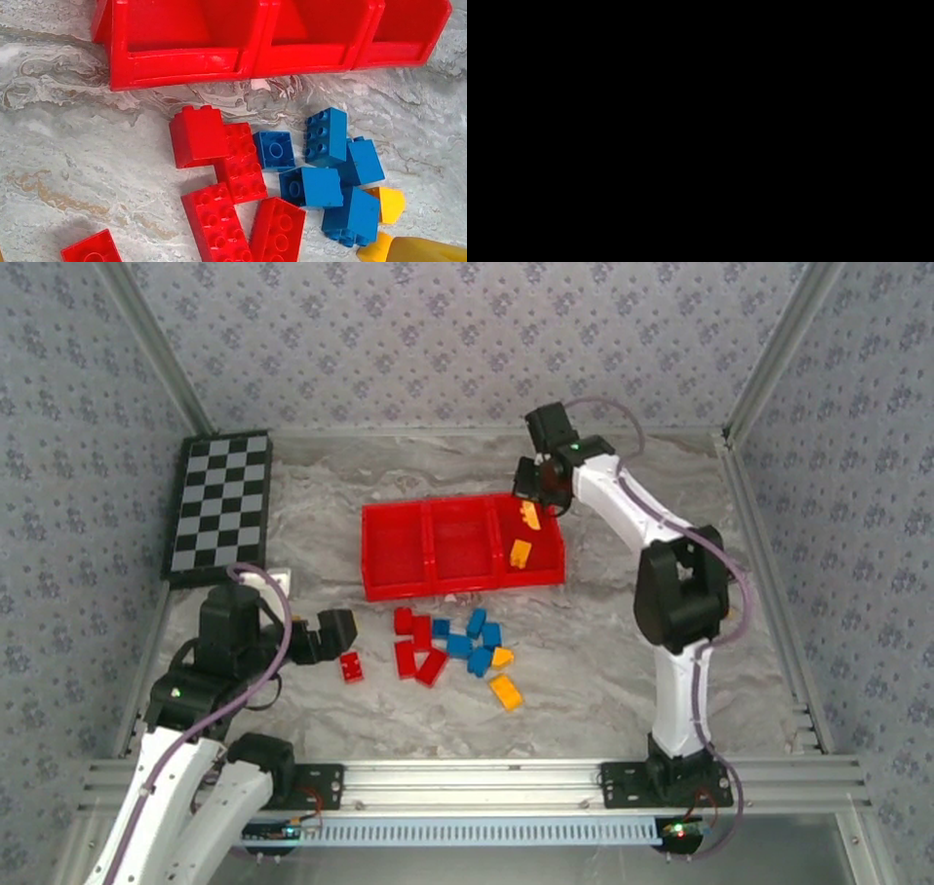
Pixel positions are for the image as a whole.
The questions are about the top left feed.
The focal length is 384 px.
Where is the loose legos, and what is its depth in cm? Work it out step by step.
Location: (216, 228)
Edges: (195, 238), (239, 224)
Apparent size = √((239 − 195)² + (238 − 224)²) = 46 px
Physical size ≈ 3.5 cm
Depth = focal length × physical size ÷ apparent size = 384 × 3.5 ÷ 46 = 29.2 cm
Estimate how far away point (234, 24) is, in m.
0.32
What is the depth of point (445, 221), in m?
0.40
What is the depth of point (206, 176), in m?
0.31
